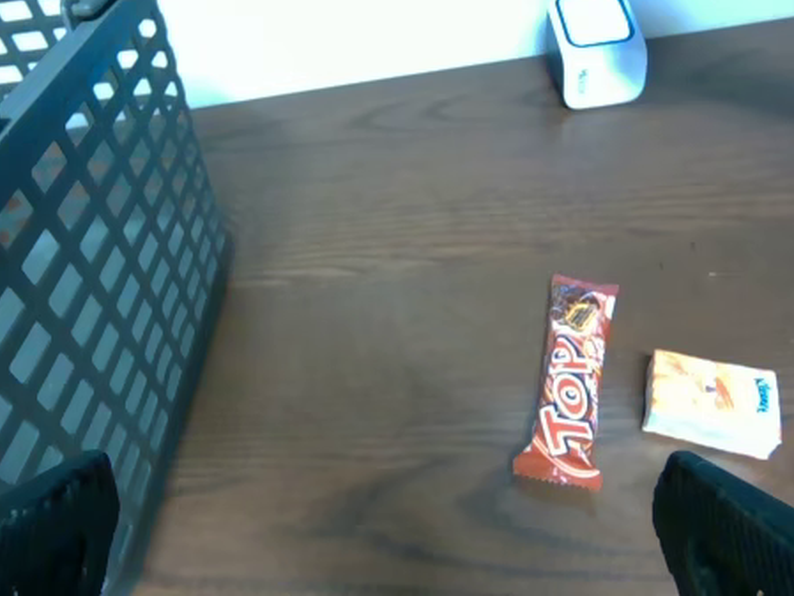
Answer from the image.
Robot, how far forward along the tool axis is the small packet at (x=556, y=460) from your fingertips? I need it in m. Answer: about 0.204 meters
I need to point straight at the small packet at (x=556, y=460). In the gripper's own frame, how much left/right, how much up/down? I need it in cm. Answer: right: 11.1 centimeters, down: 19.1 centimeters
